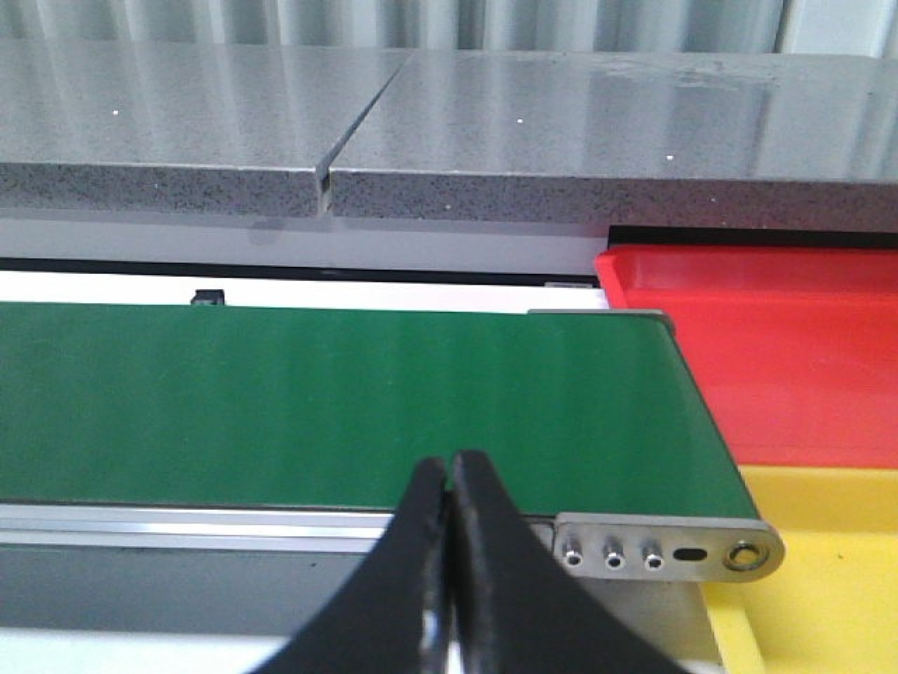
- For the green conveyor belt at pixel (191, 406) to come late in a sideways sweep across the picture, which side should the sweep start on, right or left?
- Right.
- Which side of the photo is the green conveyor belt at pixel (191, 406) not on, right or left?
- Right.
